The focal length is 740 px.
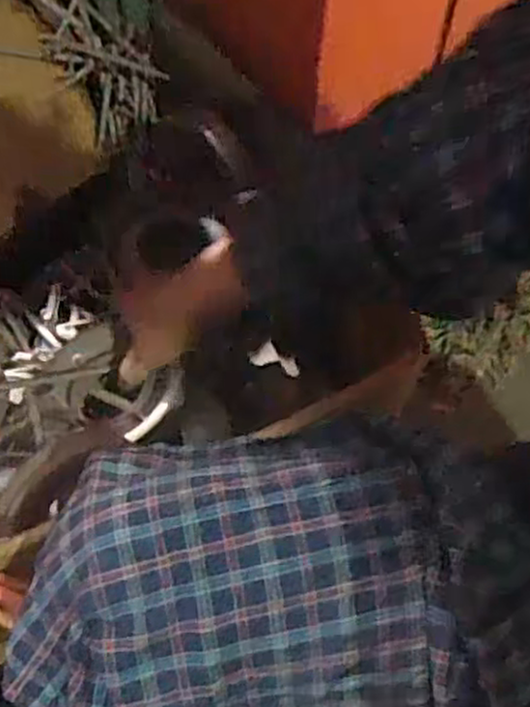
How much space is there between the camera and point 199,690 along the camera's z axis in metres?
0.35

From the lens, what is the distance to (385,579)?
349mm

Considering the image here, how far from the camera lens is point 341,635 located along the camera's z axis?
348 millimetres

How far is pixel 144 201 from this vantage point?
0.71m

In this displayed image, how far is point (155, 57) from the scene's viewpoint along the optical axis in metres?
0.75

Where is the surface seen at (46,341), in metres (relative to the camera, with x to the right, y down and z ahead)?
(-0.198, -0.006, 0.676)

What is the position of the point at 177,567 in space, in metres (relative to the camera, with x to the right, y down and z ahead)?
(-0.043, 0.105, 0.346)

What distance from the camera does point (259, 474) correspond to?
385mm

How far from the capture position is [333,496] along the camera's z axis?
36.8cm

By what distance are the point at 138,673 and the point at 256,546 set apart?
0.280 feet

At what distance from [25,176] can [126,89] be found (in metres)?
0.13

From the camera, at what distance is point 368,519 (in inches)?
14.14

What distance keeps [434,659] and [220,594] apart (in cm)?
10.9

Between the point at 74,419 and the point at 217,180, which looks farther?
the point at 217,180

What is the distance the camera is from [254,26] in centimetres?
93.7

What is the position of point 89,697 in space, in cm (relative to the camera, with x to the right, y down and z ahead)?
(-8.9, 17.4, 34.6)

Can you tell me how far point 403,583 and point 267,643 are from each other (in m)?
0.07

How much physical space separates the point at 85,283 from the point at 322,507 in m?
0.41

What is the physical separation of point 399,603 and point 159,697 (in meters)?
0.13
